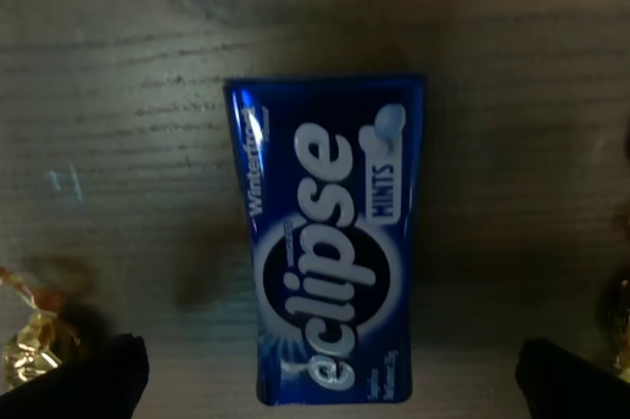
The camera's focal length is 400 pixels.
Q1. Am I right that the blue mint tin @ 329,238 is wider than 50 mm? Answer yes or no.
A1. no

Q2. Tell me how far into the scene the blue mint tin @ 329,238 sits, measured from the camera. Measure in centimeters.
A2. 7.8 cm, roughly.

